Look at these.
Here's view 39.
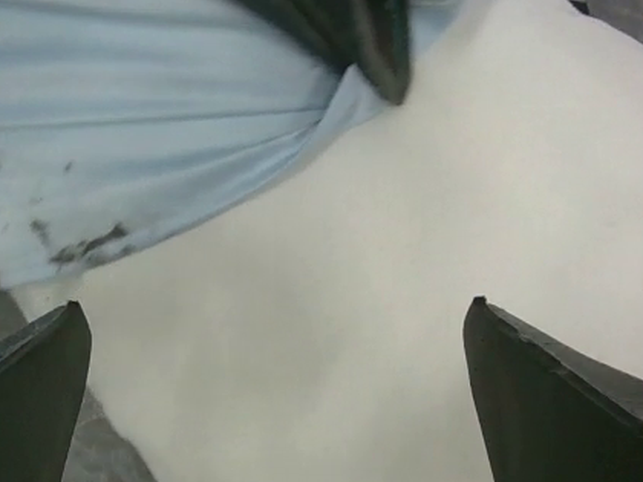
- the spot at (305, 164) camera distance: 9.0 inches
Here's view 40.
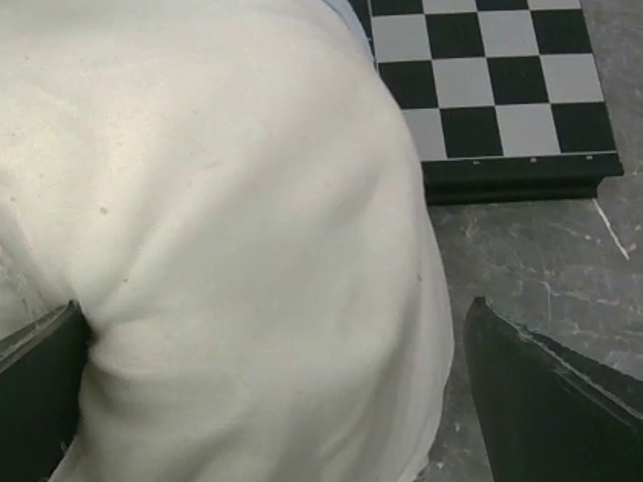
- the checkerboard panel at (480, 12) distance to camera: 17.6 inches
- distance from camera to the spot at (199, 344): 5.6 inches
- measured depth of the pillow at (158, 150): 5.6 inches
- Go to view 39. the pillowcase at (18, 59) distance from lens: 8.6 inches
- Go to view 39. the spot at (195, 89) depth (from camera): 8.6 inches
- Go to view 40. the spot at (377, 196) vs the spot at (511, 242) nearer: the spot at (377, 196)
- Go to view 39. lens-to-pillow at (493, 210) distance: 9.0 inches
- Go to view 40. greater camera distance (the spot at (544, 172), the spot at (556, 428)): the spot at (544, 172)
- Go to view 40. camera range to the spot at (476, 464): 15.2 inches
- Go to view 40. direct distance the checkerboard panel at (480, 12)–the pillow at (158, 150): 14.2 inches
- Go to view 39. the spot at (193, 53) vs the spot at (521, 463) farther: the spot at (193, 53)
